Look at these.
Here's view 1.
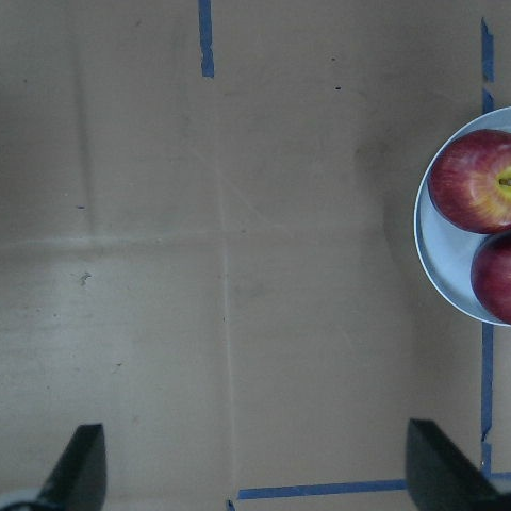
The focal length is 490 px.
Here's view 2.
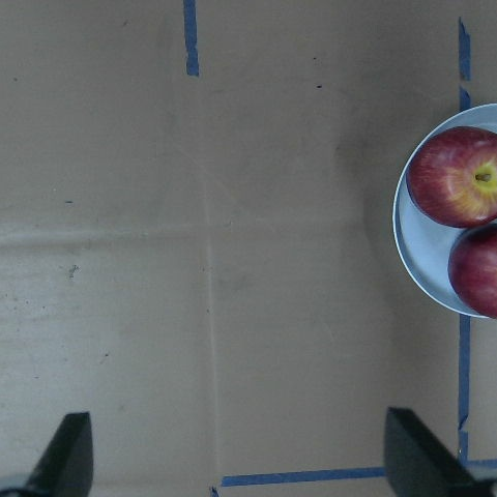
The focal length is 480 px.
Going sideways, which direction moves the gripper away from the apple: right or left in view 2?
Left
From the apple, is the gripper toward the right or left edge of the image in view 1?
Left
